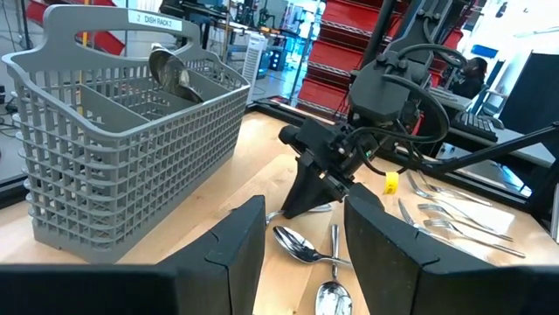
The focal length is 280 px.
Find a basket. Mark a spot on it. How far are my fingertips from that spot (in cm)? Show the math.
Where the fingertips would meet: pixel (308, 209), depth ≈ 11.0 cm
Basket: pixel (125, 145), depth ≈ 22.6 cm
Forward = object depth - fingertip depth = 22.6 - 11.0 = 11.6 cm
Right of the fingertips ≈ -13.6 cm
Down from the fingertips ≈ -3.1 cm
Straight-line distance = √(forward² + right² + down²) = √(11.6² + (-13.6)² + (-3.1)²) = 18.1 cm
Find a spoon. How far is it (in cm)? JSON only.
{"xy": [298, 246], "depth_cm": 33.4}
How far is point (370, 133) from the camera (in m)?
0.348
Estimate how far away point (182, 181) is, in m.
0.353
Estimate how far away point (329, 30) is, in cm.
244.8
